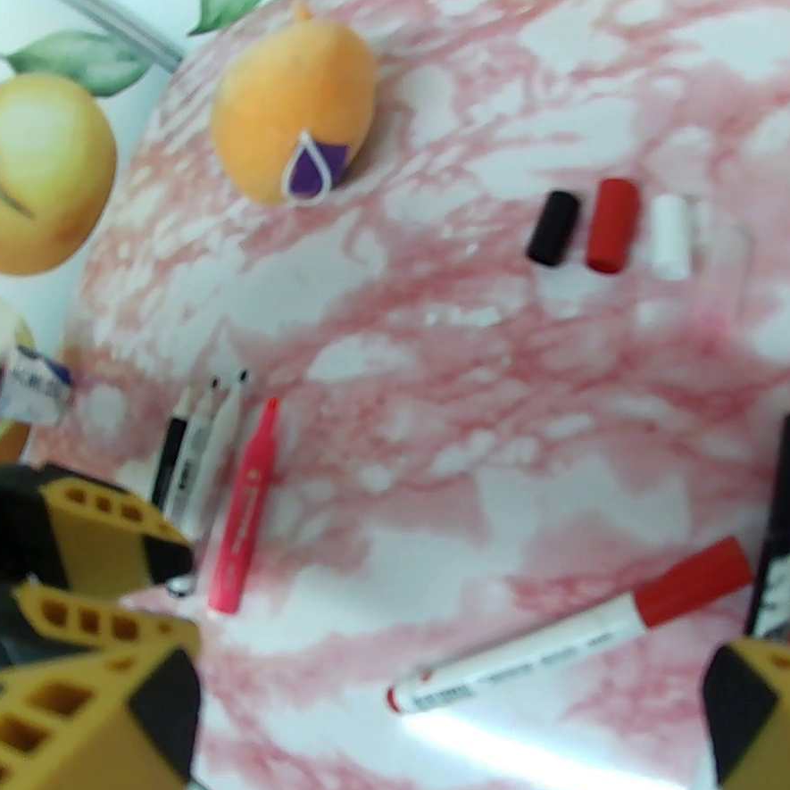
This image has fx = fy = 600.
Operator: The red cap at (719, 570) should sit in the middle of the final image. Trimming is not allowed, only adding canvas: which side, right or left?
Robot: right
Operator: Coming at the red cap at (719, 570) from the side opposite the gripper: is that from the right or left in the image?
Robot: right
